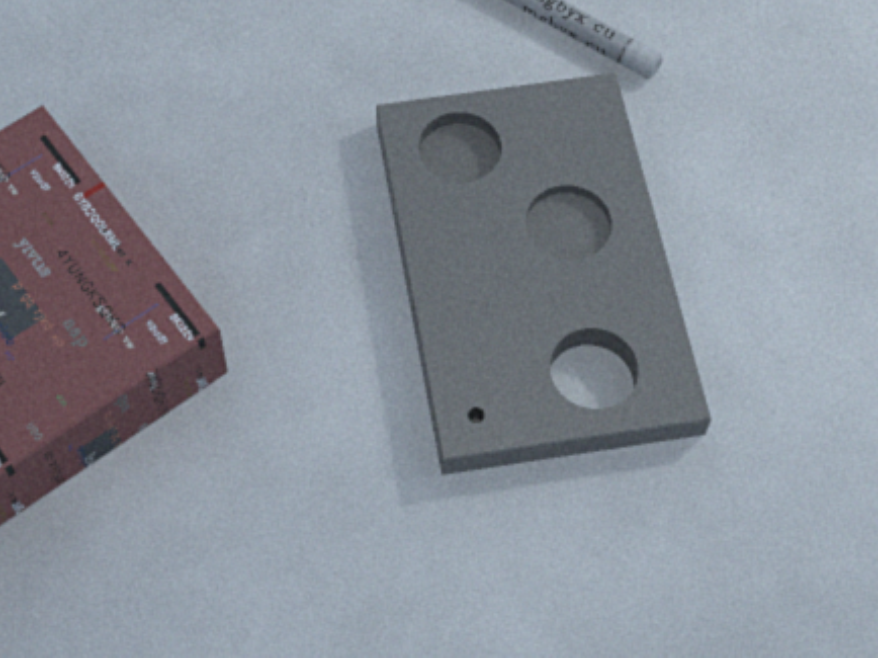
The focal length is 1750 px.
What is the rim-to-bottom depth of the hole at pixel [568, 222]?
About 0.005 m
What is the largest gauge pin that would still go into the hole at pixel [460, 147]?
About 0.028 m
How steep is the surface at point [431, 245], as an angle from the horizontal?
About 0°
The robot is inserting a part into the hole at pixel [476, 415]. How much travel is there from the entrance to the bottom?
About 0.009 m
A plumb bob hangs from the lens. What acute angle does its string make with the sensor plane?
About 64°
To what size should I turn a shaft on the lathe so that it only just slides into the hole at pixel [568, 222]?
About 0.028 m
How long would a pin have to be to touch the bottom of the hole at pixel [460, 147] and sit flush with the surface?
About 0.007 m
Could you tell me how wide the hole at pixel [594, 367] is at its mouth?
About 0.027 m
